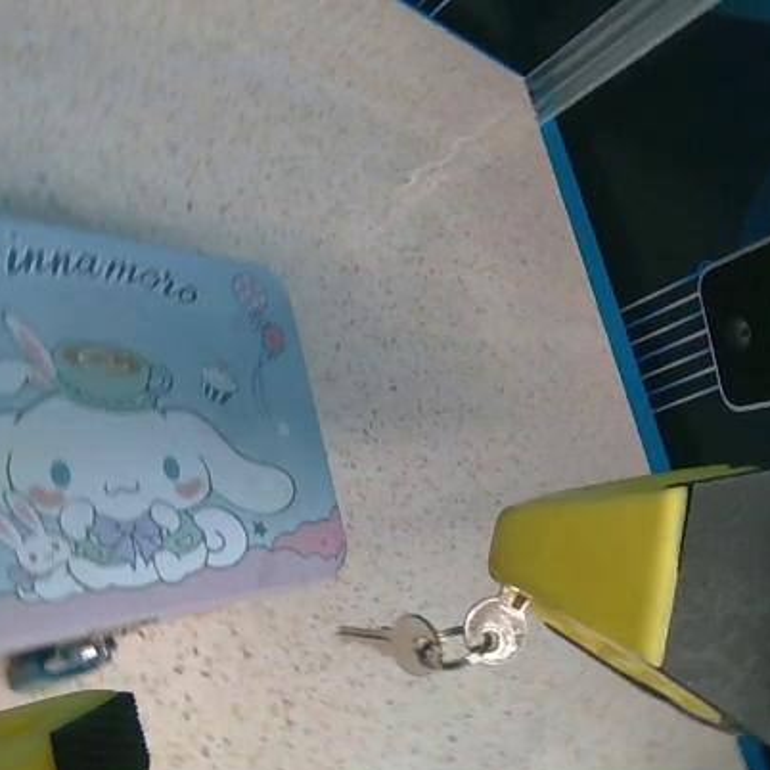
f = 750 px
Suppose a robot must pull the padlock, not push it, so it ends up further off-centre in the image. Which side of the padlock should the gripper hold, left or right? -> left
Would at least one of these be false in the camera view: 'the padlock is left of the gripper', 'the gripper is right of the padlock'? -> no
